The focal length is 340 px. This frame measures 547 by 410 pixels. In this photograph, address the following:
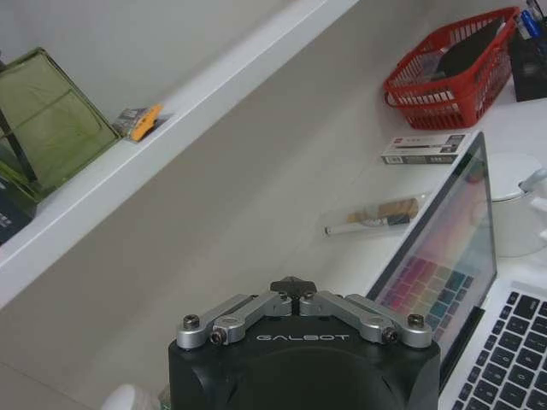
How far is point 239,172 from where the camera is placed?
53.4 cm

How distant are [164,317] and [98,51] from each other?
14.48 inches

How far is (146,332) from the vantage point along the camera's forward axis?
1.610ft

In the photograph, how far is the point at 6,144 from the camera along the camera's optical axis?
0.879 feet

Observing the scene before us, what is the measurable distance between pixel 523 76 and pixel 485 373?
0.53 metres

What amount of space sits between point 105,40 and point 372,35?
0.47m

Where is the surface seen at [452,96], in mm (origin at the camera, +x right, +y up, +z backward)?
(307, 195, -575)

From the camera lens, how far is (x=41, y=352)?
0.42 meters

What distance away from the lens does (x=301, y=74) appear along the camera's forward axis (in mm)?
560

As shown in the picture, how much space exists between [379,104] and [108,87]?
0.51 m

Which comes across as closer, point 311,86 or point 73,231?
point 73,231

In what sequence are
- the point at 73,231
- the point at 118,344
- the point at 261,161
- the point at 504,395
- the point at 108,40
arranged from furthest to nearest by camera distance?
the point at 261,161 > the point at 118,344 > the point at 108,40 > the point at 504,395 > the point at 73,231

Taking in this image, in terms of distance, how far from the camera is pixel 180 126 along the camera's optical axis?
252 millimetres

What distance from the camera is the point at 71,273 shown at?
1.401 feet

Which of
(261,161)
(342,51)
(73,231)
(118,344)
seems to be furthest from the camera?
(342,51)

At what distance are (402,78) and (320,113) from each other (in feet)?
0.70

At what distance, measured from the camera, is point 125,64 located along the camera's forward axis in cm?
41.5

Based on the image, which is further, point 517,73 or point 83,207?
point 517,73

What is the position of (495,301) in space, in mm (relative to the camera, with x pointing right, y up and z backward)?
(261, -108, -393)

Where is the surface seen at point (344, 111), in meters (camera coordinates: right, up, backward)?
(0.132, 0.187, -0.637)

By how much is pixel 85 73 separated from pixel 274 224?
0.35 metres

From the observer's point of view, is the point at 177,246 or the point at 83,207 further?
the point at 177,246

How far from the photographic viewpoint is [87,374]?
1.493 ft
